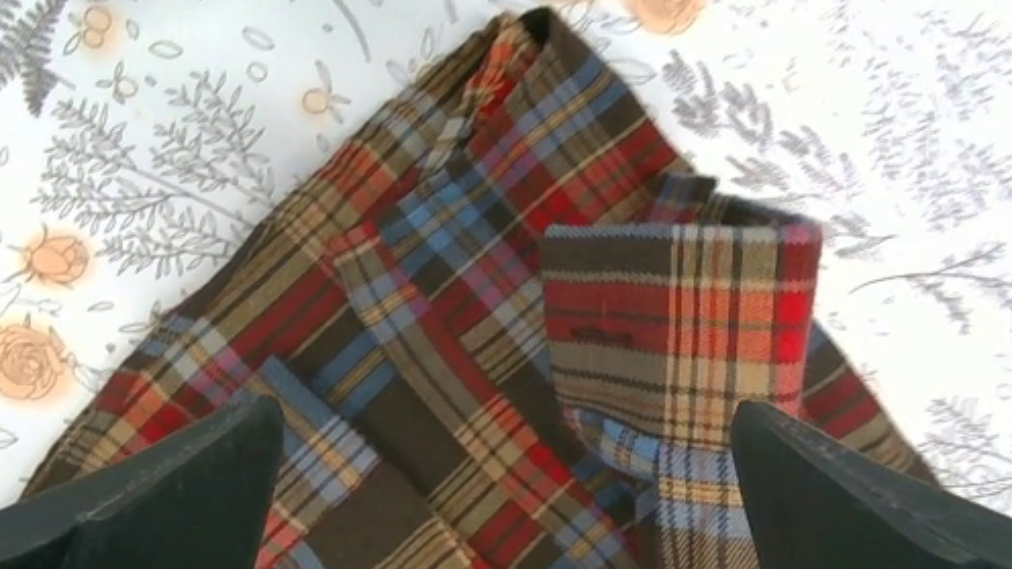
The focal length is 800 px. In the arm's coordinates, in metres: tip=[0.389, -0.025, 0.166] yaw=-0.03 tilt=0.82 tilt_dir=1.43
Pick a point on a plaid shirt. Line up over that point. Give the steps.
Plaid shirt: at (509, 321)
Going straight down, the gripper lands at: (464, 349)
Offset right in the image ≈ 0.016 m
Offset up in the image ≈ 0.009 m
Image right, in the arm's axes = (cos(yaw), sin(yaw)) = (cos(-0.03), sin(-0.03)) = (1.000, -0.030)
Image up, in the arm's axes = (-sin(yaw), cos(yaw)) = (0.030, 1.000)
Move = offset right × image right + offset up × image up = 0.016 × (1.000, -0.030) + 0.009 × (0.030, 1.000) = (0.016, 0.009) m
Target = tip + move = (0.389, -0.025) + (0.016, 0.009) = (0.405, -0.016) m
Distance to move = √(0.016² + 0.009²) = 0.018 m
Lined up already (within 0.02 m)? 0.018 < 0.02, so yes
